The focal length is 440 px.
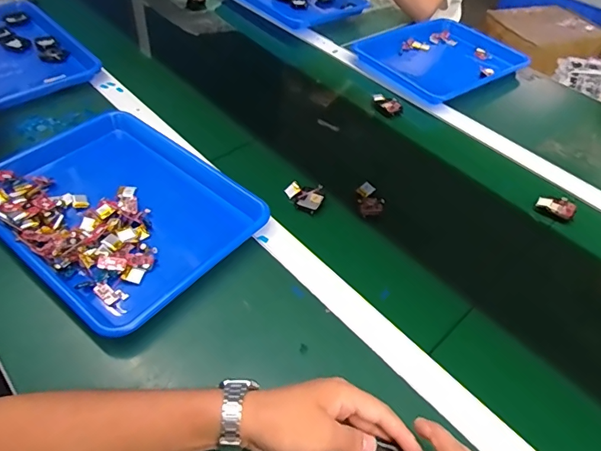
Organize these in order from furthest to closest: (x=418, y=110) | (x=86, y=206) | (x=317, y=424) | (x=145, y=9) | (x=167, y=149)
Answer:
1. (x=145, y=9)
2. (x=418, y=110)
3. (x=167, y=149)
4. (x=86, y=206)
5. (x=317, y=424)

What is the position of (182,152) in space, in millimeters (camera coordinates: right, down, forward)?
(-173, -106, 651)

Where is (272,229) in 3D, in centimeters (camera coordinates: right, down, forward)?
(-3.7, 0.6, 58.2)

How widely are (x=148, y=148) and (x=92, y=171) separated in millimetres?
89

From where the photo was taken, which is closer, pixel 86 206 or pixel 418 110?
pixel 86 206

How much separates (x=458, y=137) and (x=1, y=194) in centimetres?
72.5

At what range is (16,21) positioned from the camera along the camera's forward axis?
87.2cm

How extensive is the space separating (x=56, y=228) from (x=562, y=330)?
1176 mm

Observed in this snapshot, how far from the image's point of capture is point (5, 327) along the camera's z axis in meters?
0.530

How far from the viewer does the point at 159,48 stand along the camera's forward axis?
4.378 feet

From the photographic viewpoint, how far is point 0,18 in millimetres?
870

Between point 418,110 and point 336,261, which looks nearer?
point 336,261

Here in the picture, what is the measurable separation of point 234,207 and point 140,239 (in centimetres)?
12.1

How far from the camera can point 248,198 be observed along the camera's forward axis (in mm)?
561

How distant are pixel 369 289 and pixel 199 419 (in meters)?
0.260

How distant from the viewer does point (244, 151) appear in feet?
2.241

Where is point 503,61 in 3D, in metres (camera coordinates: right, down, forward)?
(0.428, -0.347, 0.929)

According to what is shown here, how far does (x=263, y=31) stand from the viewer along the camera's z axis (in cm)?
113.5

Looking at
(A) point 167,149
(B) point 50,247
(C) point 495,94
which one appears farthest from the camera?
(C) point 495,94

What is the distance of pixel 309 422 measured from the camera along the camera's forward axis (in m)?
0.334

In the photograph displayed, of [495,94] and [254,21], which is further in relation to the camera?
[254,21]

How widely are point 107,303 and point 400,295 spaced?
334 mm

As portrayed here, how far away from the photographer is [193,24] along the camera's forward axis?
1205 mm
